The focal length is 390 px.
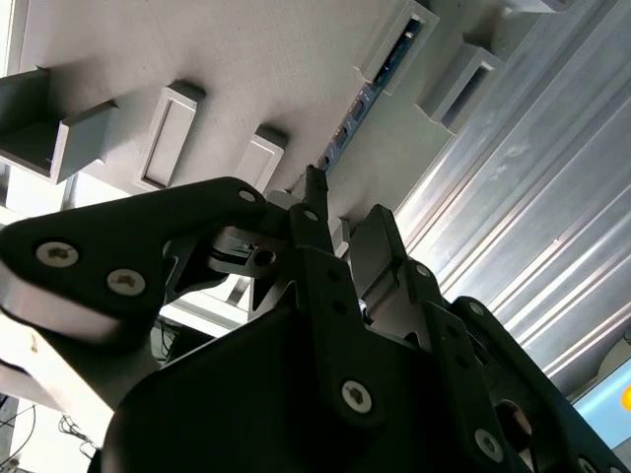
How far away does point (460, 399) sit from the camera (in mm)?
76

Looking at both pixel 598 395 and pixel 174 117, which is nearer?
pixel 174 117

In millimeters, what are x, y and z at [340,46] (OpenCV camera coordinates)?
(12, -88, 183)

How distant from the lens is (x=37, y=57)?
0.19 meters

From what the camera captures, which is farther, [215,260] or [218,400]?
[215,260]

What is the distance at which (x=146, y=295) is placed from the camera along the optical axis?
7.0 centimetres

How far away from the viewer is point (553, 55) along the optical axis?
0.19 m

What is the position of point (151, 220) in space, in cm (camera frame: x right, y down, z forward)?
(-3.7, -0.3, 8.7)

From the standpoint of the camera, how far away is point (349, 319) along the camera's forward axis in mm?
83

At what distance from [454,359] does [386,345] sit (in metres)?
0.01

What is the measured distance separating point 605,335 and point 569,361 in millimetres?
32

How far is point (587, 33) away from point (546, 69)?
0.069 feet

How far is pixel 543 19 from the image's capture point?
17.9 centimetres

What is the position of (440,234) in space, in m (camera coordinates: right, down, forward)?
(0.077, 0.000, 0.241)

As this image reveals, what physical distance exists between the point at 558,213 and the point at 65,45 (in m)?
0.28

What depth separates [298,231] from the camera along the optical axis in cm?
11.1

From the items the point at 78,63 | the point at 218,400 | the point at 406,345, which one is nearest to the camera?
the point at 218,400

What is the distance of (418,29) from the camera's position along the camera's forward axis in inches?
6.21

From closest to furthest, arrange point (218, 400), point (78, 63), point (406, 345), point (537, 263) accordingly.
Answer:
1. point (218, 400)
2. point (406, 345)
3. point (78, 63)
4. point (537, 263)

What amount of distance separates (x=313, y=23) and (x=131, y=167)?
0.412 feet

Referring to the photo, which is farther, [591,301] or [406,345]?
[591,301]

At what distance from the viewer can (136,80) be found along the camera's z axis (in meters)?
0.20

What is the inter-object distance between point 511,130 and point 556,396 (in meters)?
0.15
